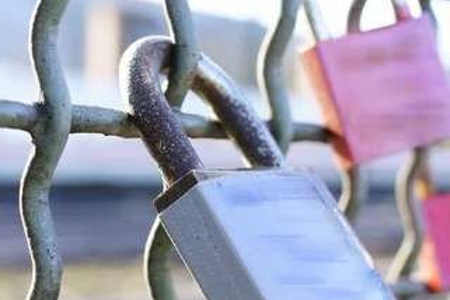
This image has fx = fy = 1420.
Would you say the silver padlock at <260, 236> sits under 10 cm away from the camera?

nope

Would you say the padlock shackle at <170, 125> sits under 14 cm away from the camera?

nope

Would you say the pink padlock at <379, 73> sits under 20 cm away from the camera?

nope

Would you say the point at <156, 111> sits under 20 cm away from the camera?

nope

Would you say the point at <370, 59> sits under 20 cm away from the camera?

nope

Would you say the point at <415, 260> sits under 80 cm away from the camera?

yep

